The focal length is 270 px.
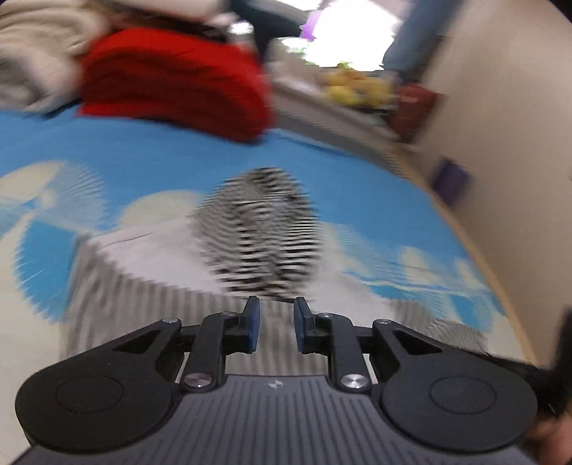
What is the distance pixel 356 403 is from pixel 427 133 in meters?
1.617

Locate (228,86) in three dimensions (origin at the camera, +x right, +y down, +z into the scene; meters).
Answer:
(-0.124, -0.381, 0.580)

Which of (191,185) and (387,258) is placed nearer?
(191,185)

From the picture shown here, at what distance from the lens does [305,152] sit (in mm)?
849

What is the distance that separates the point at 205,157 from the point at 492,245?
1.331 meters

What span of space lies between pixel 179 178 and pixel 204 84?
0.271 metres

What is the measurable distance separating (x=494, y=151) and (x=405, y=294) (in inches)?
46.26

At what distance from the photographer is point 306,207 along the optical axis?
56.0 centimetres

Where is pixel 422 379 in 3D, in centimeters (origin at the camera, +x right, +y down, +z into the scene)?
(3.8, 3.7, 5.5)

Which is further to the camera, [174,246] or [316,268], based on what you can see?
[316,268]

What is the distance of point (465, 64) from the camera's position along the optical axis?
3.169 ft

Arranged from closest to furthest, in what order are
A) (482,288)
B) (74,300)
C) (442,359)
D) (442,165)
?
1. (442,359)
2. (74,300)
3. (482,288)
4. (442,165)

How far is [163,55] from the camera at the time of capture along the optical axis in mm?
478

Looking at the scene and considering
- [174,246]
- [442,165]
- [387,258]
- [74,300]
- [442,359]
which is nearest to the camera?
[442,359]

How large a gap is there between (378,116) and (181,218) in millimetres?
1325

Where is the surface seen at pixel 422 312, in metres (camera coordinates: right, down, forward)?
(0.282, 0.143, 0.453)

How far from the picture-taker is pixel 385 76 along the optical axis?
56.82 inches

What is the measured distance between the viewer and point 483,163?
108.9 centimetres

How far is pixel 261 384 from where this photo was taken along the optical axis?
0.059 meters

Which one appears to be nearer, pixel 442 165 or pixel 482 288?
pixel 482 288

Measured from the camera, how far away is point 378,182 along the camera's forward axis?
0.944 meters

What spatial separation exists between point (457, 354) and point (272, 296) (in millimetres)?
327

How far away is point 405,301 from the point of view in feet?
1.530
